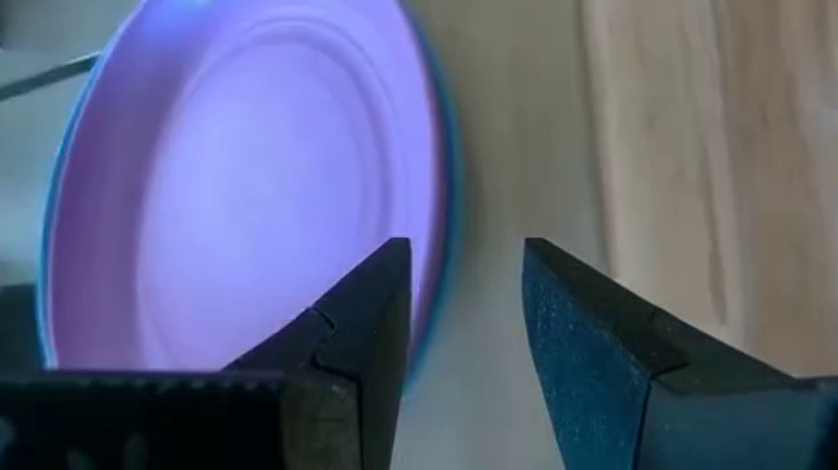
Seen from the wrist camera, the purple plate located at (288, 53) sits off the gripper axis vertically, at 27 mm up.
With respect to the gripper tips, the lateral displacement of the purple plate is 56 mm to the left.
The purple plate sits 189 mm from the camera.
